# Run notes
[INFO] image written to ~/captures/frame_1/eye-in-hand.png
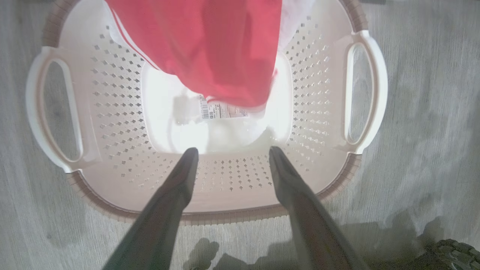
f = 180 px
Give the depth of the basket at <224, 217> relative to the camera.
19.1 centimeters
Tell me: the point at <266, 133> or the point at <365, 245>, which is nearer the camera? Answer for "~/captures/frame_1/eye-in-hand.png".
the point at <266, 133>
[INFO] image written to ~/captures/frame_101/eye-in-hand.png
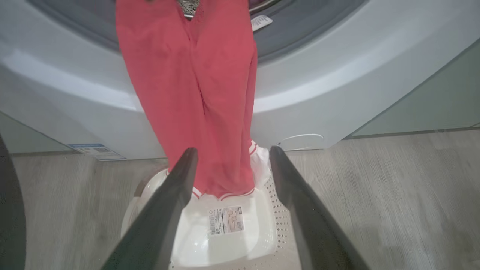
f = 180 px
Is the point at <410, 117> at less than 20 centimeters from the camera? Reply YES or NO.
NO
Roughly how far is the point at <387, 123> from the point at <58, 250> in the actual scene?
84.5 centimeters
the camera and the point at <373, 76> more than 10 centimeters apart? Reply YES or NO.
YES
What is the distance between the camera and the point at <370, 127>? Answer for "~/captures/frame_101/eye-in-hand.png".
43.7 centimeters
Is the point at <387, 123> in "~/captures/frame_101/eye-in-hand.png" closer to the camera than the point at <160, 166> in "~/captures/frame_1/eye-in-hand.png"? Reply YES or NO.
NO
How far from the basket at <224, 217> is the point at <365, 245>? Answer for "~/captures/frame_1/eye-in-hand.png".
38.7 centimeters
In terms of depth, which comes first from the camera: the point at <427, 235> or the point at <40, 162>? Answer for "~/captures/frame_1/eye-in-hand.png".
the point at <40, 162>
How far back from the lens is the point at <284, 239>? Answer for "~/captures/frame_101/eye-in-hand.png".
45.1 centimeters
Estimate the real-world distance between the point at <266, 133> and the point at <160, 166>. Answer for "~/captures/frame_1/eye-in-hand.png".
18.5 centimeters
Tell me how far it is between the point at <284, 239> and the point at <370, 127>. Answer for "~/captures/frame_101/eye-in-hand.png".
34.6 centimeters
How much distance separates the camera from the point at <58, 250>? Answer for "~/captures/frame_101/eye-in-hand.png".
41.5 centimeters
